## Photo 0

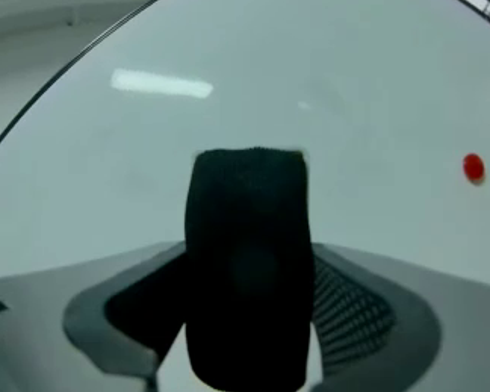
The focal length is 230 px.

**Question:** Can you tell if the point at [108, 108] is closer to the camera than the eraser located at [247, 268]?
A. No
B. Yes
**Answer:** A. No

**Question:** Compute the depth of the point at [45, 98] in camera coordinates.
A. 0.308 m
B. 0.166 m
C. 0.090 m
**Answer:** A. 0.308 m

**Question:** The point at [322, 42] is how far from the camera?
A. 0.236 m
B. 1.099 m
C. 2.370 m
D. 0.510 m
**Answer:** A. 0.236 m

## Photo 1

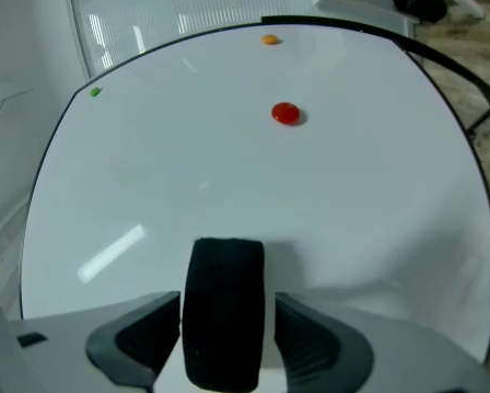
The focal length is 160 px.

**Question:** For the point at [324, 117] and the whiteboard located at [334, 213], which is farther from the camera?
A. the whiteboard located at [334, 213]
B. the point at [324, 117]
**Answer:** B. the point at [324, 117]

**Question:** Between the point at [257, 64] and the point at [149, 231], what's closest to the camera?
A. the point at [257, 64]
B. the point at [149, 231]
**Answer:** B. the point at [149, 231]

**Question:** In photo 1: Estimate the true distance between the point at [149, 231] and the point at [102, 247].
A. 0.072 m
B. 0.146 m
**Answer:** A. 0.072 m

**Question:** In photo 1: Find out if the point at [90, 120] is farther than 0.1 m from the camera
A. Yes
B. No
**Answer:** A. Yes

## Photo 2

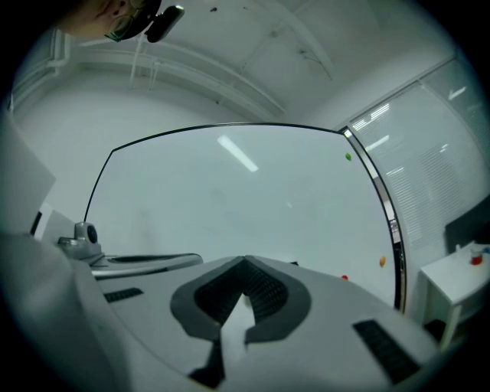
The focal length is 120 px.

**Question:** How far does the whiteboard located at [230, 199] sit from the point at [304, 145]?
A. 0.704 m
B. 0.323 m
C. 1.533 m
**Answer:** B. 0.323 m

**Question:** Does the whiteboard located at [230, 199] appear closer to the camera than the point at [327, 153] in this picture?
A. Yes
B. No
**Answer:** A. Yes

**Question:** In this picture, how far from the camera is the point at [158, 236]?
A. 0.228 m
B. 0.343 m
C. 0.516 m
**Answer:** A. 0.228 m

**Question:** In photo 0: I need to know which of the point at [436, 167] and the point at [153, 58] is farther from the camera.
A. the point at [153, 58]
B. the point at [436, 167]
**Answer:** A. the point at [153, 58]

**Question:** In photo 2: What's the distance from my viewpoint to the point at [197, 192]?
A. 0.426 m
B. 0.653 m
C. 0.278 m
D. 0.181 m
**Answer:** C. 0.278 m

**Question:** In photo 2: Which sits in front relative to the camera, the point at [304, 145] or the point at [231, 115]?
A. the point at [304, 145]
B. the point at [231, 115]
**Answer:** A. the point at [304, 145]

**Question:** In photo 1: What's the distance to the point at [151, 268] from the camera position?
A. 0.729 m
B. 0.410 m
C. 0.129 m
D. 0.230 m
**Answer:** C. 0.129 m

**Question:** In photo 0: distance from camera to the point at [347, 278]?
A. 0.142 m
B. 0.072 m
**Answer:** B. 0.072 m

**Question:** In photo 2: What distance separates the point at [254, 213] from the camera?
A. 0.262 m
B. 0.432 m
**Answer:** A. 0.262 m

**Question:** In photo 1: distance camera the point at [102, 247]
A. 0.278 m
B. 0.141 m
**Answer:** B. 0.141 m

